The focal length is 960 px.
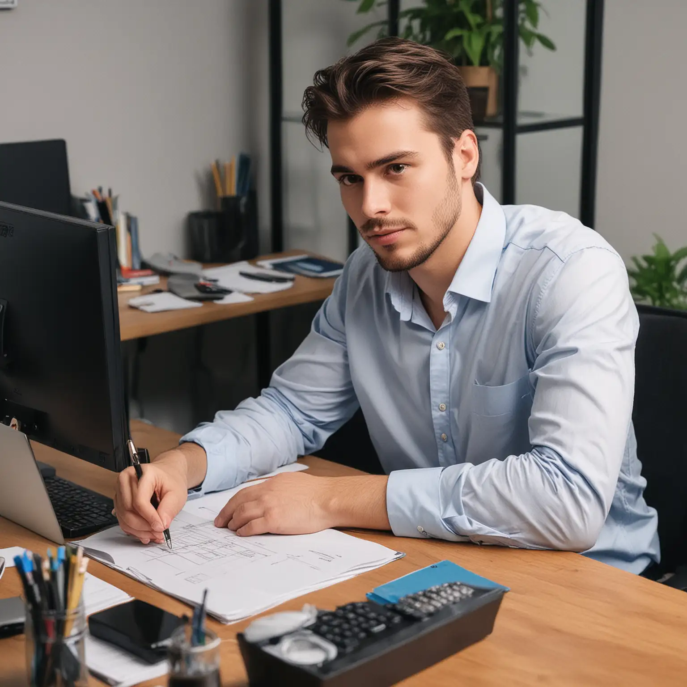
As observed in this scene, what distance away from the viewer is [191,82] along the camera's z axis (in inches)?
123

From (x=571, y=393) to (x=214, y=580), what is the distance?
49 cm

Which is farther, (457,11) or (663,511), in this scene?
(457,11)

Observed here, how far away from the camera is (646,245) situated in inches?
126

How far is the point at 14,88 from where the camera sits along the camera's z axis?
2715 millimetres

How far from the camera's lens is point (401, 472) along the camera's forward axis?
1244mm

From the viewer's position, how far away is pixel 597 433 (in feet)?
3.90

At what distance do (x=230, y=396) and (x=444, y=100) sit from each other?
2.17 meters

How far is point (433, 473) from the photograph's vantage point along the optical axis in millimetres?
1229

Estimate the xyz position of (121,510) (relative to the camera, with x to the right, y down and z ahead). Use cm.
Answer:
(-28, 21, 119)

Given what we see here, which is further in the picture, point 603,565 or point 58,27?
point 58,27

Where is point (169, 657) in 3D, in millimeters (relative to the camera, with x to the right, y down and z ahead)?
(-137, 246, 750)

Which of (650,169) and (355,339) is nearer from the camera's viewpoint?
(355,339)

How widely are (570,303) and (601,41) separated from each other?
1.91 metres

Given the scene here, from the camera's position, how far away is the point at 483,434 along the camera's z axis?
54.8 inches

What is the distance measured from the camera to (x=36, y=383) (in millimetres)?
1271

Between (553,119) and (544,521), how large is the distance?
2.01 metres

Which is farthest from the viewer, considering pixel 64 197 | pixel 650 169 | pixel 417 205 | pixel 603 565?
pixel 650 169

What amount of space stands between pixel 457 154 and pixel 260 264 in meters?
1.59

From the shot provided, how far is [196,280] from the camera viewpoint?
2.70m

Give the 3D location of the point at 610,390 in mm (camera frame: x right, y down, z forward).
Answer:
(335, 59, 1202)

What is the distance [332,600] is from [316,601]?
17 millimetres

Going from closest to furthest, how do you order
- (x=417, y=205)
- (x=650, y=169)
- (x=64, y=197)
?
1. (x=417, y=205)
2. (x=64, y=197)
3. (x=650, y=169)
